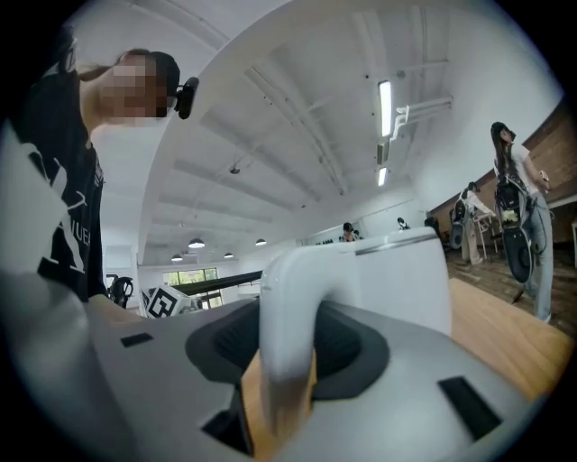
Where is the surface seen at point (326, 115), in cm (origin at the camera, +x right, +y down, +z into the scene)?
(75.5, -238.8, 223.1)

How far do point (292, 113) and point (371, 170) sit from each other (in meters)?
3.92

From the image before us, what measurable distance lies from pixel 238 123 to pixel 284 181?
2.69m

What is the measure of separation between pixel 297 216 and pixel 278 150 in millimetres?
4312

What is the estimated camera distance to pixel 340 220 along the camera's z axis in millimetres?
6030

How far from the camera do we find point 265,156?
127.84 inches

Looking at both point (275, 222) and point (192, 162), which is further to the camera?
point (275, 222)

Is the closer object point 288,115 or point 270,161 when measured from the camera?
point 288,115

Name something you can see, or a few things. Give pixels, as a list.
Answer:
- white plastic kettle (401,280)

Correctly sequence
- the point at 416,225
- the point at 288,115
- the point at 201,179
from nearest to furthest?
the point at 288,115 < the point at 201,179 < the point at 416,225

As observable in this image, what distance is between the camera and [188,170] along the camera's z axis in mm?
2895

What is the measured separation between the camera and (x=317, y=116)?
2.26 meters

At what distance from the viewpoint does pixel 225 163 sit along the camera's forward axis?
10.460ft

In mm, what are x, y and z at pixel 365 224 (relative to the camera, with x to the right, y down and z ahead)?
(3277, -316, 5443)

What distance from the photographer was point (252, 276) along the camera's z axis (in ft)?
4.06

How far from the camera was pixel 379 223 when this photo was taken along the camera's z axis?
5.13 metres

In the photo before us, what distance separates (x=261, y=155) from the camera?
3.15m

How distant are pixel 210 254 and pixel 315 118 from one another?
8.37m
